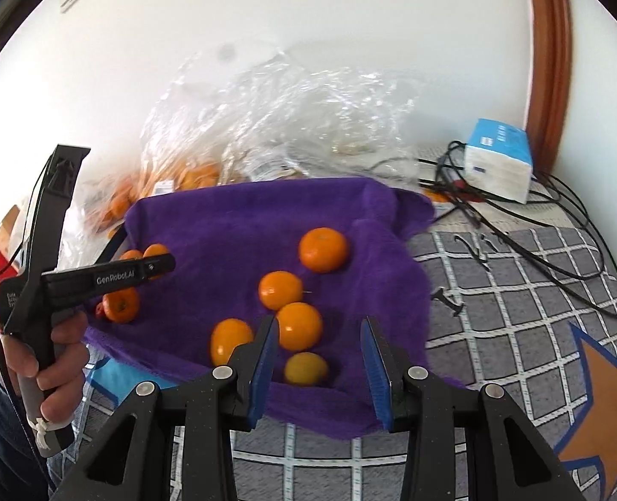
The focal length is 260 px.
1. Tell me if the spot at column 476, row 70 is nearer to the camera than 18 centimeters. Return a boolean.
false
